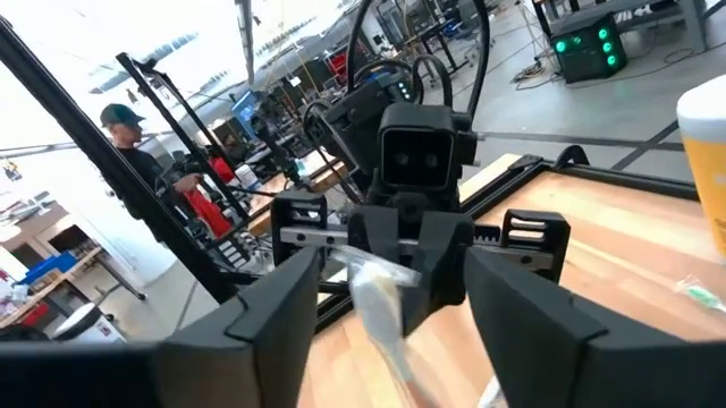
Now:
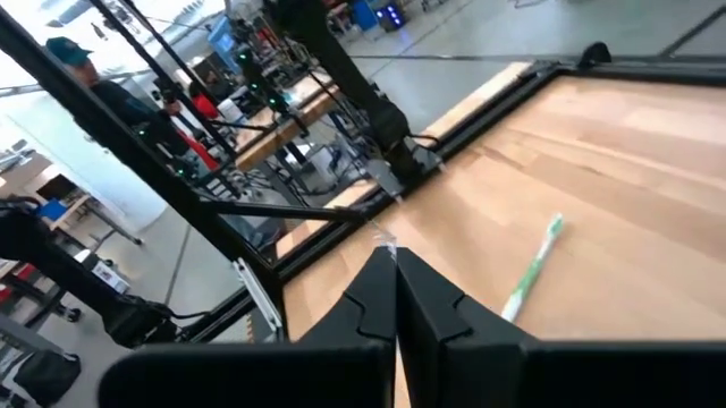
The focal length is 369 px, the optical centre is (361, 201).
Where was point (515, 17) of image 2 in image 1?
[516, 98]
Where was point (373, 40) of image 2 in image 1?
hidden
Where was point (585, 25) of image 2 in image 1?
[576, 111]
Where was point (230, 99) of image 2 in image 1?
[247, 164]
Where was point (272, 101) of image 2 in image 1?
[286, 170]
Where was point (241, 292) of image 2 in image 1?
hidden
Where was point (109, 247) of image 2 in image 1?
[113, 301]
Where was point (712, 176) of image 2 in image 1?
[665, 276]
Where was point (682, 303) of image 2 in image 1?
hidden
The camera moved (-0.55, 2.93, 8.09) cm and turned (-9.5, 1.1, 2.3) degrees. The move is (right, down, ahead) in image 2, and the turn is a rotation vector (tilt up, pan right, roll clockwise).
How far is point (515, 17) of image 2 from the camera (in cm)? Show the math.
Same point in image 1: (516, 98)
Lens distortion: small
Without the rotation = (516, 98) rotated by (9.5, -1.1, -2.3) degrees = (512, 23)
Shift in y = 23 − 17 = 6 px, too small to triangulate
Estimated depth ≈ 370.0 cm
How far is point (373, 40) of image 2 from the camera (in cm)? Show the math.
Same point in image 1: hidden, so can't triangulate
Estimated depth ≈ 625.9 cm
